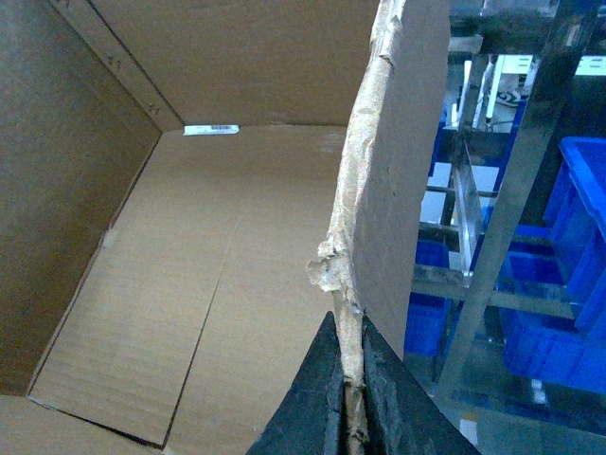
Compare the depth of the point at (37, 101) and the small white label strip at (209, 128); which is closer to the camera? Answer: the point at (37, 101)
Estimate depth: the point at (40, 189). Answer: 31.3 cm
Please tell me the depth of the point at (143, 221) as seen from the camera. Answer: 37.3 cm
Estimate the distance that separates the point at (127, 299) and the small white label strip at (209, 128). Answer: 19.8 cm
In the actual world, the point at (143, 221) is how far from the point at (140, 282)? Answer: 6.6 cm
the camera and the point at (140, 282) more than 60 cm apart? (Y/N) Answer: N
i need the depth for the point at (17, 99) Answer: 29.5 cm
